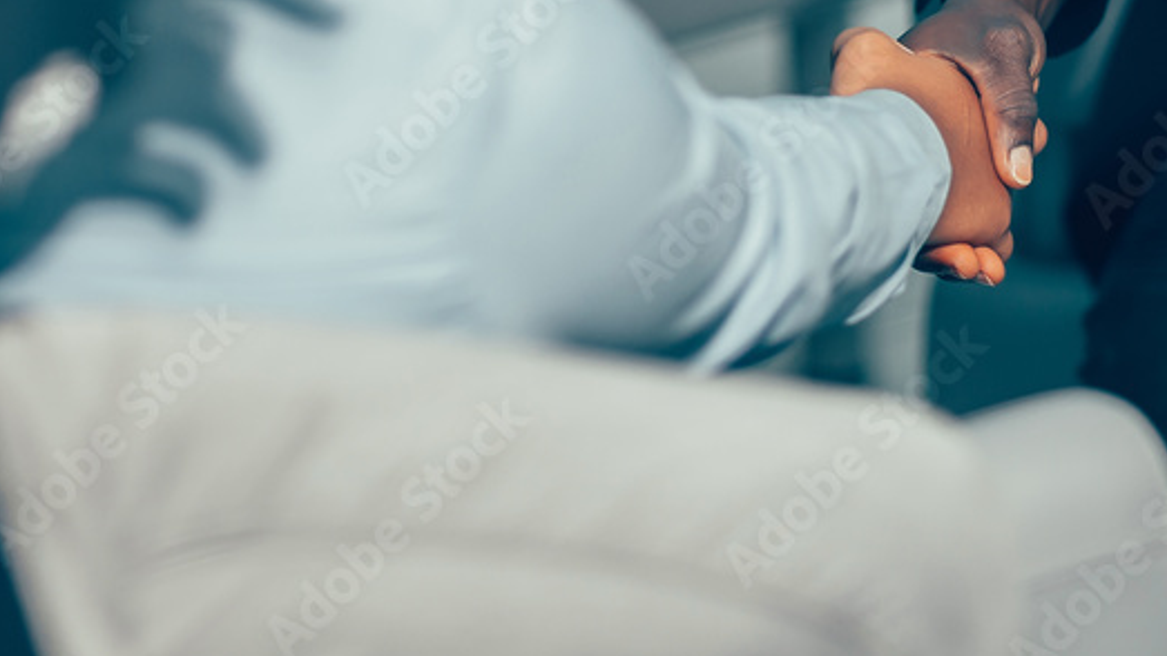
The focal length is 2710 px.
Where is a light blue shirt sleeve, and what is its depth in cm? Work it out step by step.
Position in the image: (465, 157)
Opposite edges: (103, 110), (933, 210)
Size in the image = √((933 − 103)² + (210 − 110)²) = 836 px
Physical size ≈ 40.1 cm
Distance from the camera = focal length × physical size ÷ size in the image = 2710 × 40.1 ÷ 836 = 130.0 cm
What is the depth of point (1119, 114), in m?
2.087
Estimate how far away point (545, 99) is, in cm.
129.2
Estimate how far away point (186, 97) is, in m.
1.276
